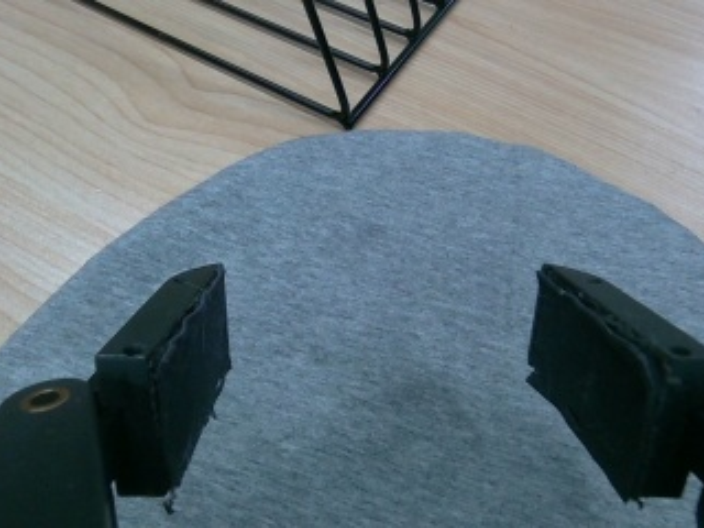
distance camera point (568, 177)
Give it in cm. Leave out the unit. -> 18
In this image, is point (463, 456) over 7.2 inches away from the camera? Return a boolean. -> False
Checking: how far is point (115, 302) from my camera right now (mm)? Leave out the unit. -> 141
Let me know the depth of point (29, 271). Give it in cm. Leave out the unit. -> 15
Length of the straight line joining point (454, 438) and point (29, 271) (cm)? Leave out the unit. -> 14
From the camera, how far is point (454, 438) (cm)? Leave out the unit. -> 13
